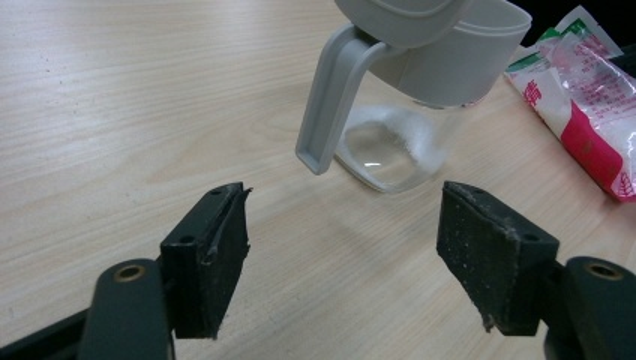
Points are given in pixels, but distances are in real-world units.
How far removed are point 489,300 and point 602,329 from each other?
0.094 ft

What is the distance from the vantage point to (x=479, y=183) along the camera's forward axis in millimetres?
231

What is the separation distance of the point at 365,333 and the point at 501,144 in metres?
0.21

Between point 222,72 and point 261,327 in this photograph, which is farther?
point 222,72

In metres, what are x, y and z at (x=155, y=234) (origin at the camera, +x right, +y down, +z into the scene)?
(-0.078, 0.026, 0.156)

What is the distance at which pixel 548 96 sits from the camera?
0.30 meters

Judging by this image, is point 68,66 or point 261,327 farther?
point 68,66

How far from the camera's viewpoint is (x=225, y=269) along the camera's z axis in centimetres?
8.0

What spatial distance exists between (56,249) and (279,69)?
0.690 feet

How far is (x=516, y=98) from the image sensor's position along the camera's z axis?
1.126ft

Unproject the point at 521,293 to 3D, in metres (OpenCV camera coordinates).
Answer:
(0.043, 0.024, 0.068)

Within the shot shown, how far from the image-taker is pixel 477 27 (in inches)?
5.18

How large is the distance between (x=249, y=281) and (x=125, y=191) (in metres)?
0.08

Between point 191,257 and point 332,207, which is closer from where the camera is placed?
point 191,257

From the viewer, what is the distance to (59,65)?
23.2 centimetres

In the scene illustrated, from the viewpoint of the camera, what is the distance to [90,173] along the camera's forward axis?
0.571 ft

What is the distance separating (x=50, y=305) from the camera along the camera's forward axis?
0.13m
